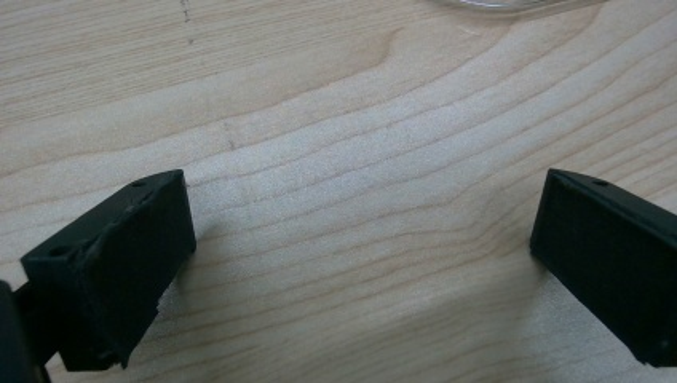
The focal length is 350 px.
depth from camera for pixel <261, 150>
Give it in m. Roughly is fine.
0.11 m or so.

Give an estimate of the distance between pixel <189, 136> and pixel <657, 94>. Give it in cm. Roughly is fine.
16 cm or so.

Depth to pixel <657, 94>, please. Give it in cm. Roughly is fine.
It's about 12 cm away.

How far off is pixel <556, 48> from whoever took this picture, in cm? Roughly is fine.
It's 13 cm away.

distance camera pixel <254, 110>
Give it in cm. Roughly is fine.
About 11 cm from the camera.

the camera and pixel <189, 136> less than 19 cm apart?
Yes.

